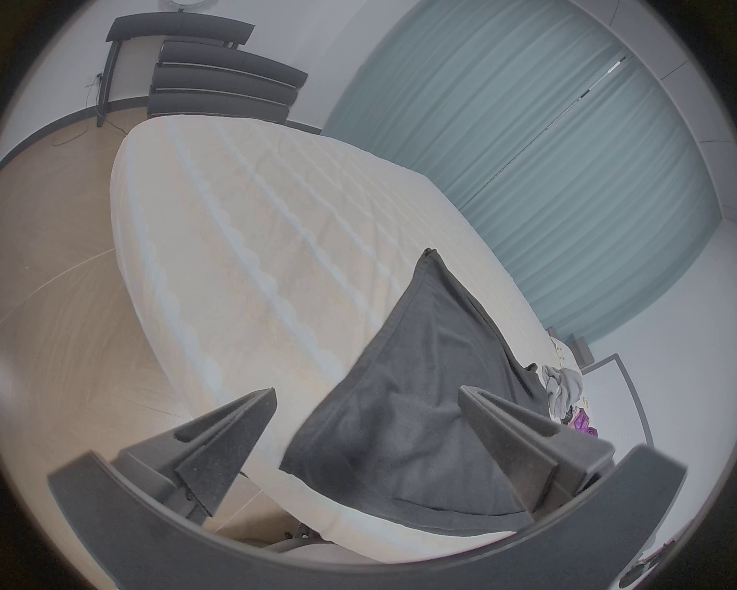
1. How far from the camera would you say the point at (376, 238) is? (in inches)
12.1 in
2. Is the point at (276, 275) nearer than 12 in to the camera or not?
yes
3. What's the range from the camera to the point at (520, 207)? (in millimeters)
1185 mm
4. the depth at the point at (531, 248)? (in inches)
49.3 in
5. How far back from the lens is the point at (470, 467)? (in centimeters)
16.5 cm
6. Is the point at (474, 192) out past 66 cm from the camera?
yes
